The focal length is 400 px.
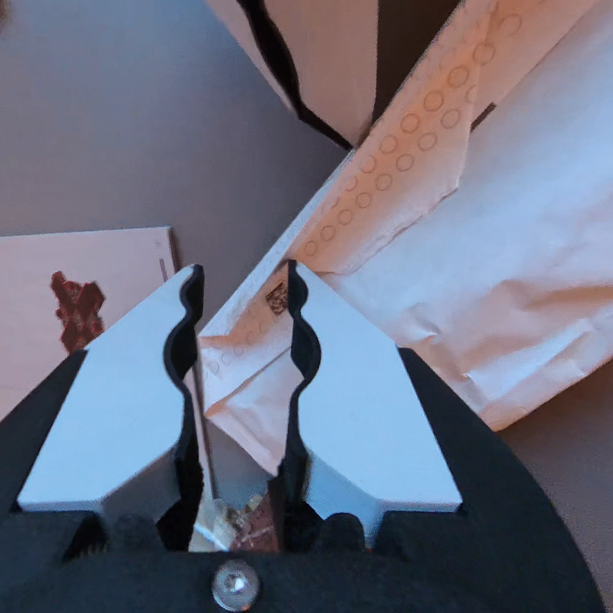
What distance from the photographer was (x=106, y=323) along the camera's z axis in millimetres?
200

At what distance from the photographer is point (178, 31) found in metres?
0.148

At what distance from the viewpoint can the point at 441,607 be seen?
0.051 metres

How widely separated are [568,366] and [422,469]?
0.279 ft

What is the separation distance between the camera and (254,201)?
6.54 inches

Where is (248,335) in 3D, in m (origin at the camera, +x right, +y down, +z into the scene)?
(-0.027, 0.012, 0.170)

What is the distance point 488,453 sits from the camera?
76mm

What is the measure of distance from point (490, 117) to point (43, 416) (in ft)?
0.468

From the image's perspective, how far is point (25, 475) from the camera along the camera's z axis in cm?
6.1

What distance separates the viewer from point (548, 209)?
12.0 cm

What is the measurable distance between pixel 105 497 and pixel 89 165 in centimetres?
16.3

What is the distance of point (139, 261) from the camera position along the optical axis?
0.603 ft

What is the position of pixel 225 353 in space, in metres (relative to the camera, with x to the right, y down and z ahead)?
(-0.039, 0.021, 0.180)

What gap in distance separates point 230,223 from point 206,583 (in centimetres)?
14.3

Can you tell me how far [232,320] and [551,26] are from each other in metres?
0.134

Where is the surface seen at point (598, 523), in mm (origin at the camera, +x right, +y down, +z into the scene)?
(118, 91, 190)

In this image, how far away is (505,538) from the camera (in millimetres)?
64
